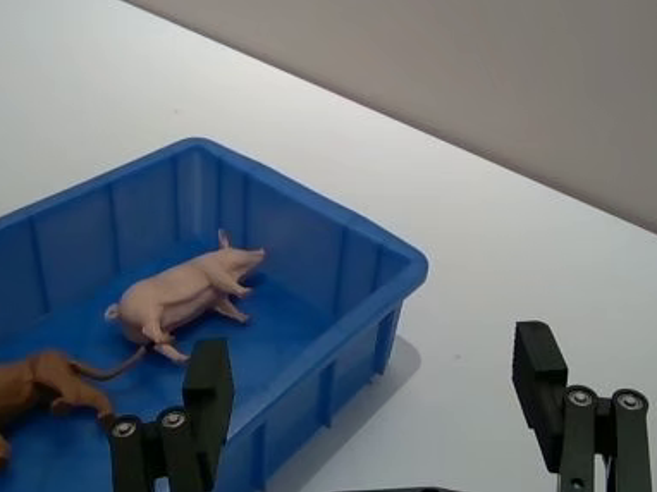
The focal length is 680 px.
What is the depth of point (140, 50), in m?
0.684
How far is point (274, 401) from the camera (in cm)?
26.3
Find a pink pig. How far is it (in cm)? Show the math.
Pixel: (174, 296)
Endpoints: (132, 340), (264, 255)
Size in the image = √((264 − 132)² + (340 − 255)²) = 157 px
Actual size ≈ 8.8 cm
Distance = focal length × actual size ÷ size in the image = 680 × 8.8 ÷ 157 = 38.1 cm
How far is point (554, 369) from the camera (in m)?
0.155
